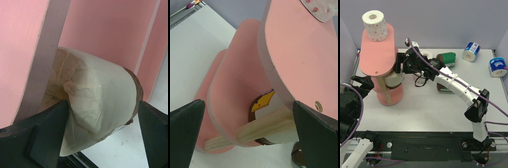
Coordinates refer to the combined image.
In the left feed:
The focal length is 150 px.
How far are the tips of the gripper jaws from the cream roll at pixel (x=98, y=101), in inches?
1.0 in
